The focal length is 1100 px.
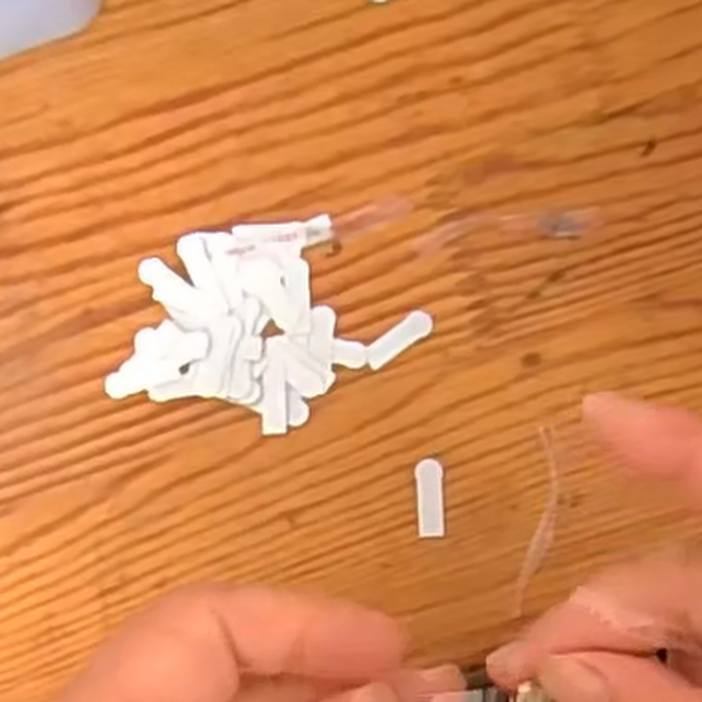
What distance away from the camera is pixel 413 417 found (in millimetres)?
327

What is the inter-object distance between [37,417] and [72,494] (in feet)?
0.086

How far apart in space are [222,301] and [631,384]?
4.80 inches

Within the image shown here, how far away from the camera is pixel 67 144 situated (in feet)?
1.129

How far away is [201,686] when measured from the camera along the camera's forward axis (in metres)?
0.197

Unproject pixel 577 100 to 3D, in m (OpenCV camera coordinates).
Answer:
(0.066, -0.072, 0.347)

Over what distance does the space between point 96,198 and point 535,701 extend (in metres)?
0.200

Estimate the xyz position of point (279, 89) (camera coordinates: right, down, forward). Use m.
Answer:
(-0.022, -0.077, 0.348)

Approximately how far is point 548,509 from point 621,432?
0.114 m

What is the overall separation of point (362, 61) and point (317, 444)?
11.7 centimetres

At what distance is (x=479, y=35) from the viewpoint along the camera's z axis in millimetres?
353

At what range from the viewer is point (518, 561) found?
31.5 centimetres

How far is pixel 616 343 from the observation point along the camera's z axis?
0.330 m

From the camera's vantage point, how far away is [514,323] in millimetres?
333

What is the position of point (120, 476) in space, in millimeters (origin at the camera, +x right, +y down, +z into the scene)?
(-68, 37, 321)

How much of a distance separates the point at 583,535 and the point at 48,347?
16.6 centimetres

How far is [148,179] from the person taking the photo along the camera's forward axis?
1.116 feet

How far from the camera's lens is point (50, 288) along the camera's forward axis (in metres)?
0.335
